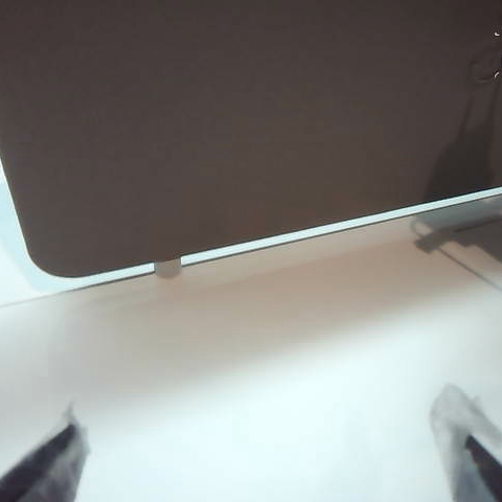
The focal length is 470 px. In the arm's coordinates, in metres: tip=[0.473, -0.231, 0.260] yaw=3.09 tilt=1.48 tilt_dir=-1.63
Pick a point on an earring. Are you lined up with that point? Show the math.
Earring: pixel (487, 65)
Going straight down, the gripper lands: below the image
Error right in the image ~ 0.172 m
Error up in the image ~ 0.408 m
Image right, in the arm's axes = (cos(yaw), sin(yaw)) = (cos(3.09), sin(3.09)) = (-0.999, 0.052)
Image up, in the arm's axes = (-sin(yaw), cos(yaw)) = (-0.052, -0.999)
Move = error right * image right + error up * image up = 0.172 * (-0.999, 0.052) + 0.408 * (-0.052, -0.999) = (-0.193, -0.399) m
Goal = tip + move = (0.473, -0.231) + (-0.193, -0.399) = (0.280, -0.630) m
Length of the move = sqrt((-0.193)**2 + (-0.399)**2) = 0.443 m
Lined up (within 0.02 m)? 0.443 >= 0.02, so no
